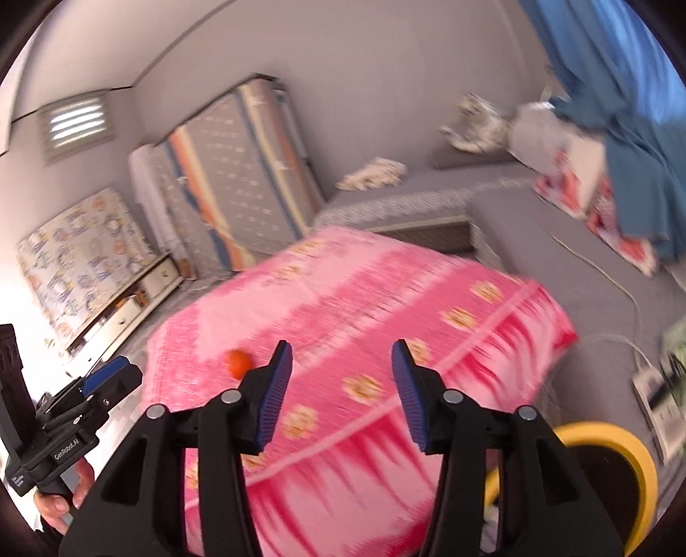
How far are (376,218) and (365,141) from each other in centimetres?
108.4

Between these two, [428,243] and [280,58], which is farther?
[280,58]

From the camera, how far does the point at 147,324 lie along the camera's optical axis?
2.180 m

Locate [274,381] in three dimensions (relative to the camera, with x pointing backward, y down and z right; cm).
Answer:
(-8.9, 3.8, -2.5)

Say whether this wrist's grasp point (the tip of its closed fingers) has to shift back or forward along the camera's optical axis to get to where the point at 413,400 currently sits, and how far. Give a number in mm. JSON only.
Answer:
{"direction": "back", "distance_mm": 49}

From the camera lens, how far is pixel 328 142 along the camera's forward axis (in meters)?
2.211

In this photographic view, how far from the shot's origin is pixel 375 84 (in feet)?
5.974

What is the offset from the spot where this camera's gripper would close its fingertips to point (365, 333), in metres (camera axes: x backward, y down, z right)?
(-0.278, 0.049, 0.034)

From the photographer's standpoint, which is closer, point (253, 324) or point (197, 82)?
point (253, 324)

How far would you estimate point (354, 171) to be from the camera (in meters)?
2.306

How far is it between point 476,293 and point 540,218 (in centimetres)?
73.7

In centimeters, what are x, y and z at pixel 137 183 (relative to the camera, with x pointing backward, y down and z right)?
(-230.6, -115.5, -248.3)

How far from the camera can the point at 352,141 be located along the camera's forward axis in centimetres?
215.9

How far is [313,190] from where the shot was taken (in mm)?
2124

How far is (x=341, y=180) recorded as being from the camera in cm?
237.6

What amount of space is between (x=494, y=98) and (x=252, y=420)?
2.603m

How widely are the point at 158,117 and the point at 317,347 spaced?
144.53 inches

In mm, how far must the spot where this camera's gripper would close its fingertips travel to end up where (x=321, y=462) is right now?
201

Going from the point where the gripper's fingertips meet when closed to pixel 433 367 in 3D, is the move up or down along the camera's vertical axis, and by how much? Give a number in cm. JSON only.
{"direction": "down", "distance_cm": 7.6}

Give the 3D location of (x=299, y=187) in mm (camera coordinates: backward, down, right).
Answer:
(-1991, -725, -345)

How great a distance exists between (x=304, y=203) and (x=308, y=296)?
1.632 m

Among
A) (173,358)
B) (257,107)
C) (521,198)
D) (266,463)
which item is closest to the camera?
(266,463)

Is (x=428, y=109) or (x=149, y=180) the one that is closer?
(x=428, y=109)

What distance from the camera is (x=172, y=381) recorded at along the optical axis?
0.438 meters

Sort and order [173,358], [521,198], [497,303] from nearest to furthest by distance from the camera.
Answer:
[497,303]
[173,358]
[521,198]

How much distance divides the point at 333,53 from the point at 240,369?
252.6 centimetres

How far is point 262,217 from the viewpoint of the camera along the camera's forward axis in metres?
2.203
